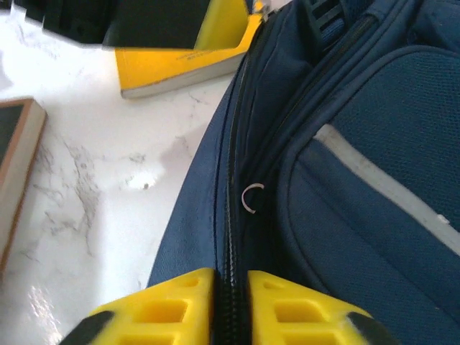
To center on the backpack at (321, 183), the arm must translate right.
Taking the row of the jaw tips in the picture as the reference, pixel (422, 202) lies above it.
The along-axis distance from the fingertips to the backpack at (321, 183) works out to 5 centimeters.
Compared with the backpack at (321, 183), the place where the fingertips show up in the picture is lower.
